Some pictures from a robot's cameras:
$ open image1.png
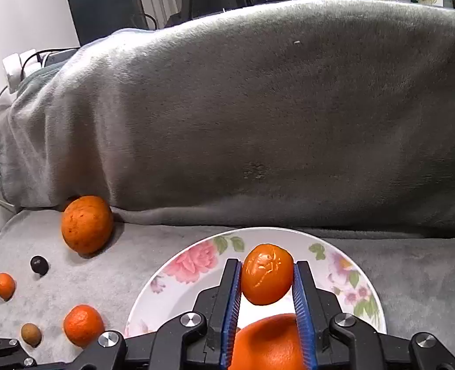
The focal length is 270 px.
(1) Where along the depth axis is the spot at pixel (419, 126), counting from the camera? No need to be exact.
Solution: The camera is 15 cm from the spot at pixel (419, 126).
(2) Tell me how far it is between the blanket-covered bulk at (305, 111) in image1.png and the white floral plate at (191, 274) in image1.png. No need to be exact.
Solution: About 15 cm.
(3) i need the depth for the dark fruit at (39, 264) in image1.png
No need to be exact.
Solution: I'd estimate 28 cm.
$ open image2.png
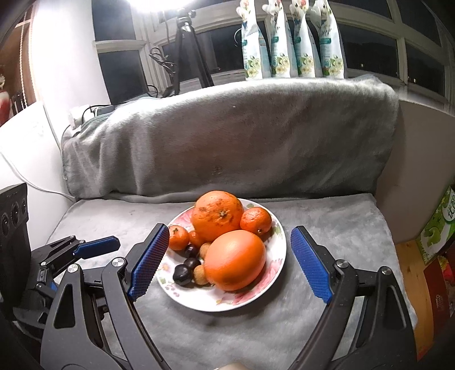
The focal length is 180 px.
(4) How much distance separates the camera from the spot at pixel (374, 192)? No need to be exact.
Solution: The depth is 25 cm.
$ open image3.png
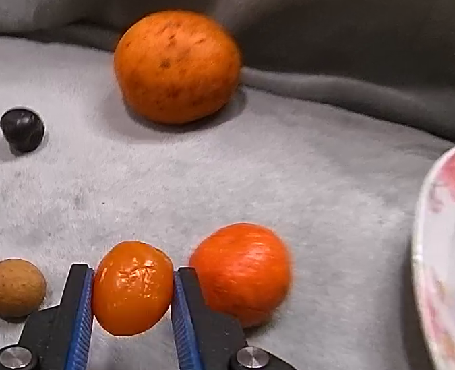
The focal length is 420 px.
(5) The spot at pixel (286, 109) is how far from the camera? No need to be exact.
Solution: About 25 cm from the camera.
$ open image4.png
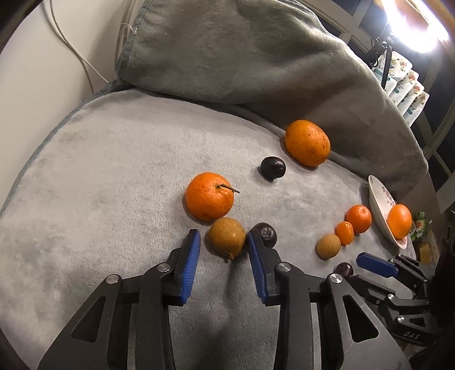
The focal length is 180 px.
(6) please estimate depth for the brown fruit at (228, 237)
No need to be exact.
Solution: Roughly 11 cm.
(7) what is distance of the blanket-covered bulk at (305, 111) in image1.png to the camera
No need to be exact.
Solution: Estimated at 18 cm.
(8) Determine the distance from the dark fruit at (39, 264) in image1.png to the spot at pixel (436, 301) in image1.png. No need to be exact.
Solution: roughly 43 cm
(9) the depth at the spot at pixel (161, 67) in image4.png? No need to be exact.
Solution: 19 cm, roughly.
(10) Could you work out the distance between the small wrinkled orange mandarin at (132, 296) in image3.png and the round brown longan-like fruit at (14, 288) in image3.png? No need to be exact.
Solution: About 7 cm apart.
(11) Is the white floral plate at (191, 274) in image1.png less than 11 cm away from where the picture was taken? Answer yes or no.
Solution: no
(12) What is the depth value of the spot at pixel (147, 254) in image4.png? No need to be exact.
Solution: I'd estimate 10 cm.
